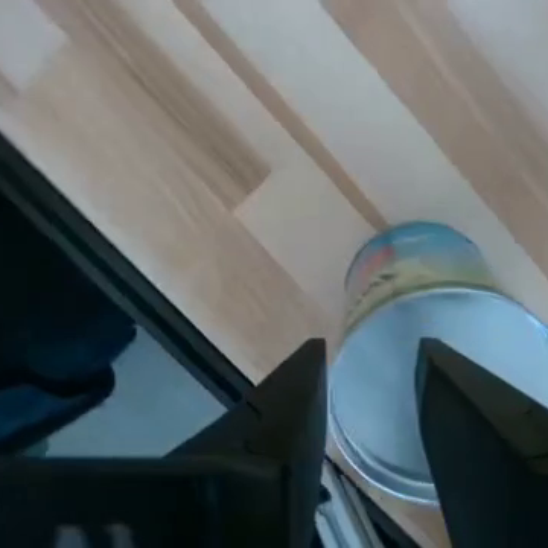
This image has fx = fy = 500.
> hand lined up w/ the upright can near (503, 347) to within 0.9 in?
no
